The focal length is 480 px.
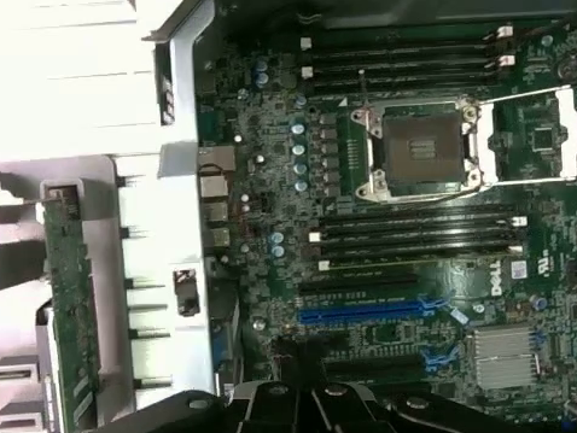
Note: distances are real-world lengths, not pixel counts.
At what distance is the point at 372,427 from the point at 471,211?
0.29m

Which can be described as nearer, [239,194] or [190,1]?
[190,1]

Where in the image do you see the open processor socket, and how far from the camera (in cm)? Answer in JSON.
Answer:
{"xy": [417, 148], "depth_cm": 35.0}

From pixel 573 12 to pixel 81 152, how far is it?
0.38 metres

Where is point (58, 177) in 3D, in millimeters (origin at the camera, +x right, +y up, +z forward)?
(-175, 29, 353)

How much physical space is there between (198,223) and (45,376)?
0.17 m

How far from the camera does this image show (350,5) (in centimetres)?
31.2

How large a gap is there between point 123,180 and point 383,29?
0.22 metres

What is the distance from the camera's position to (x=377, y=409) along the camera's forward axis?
10.6 centimetres

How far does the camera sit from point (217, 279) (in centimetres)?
32.1

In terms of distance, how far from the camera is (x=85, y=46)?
35.5cm

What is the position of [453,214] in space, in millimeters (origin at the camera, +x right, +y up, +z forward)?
(121, 2, 353)

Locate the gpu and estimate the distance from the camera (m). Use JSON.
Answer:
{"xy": [70, 309], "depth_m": 0.297}

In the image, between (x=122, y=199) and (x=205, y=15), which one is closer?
(x=205, y=15)

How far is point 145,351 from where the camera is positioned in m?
0.36

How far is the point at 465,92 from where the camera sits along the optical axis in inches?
13.82

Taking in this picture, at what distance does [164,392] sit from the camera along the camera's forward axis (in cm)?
36.4

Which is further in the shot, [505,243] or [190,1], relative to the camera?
[505,243]

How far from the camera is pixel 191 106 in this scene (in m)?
0.21
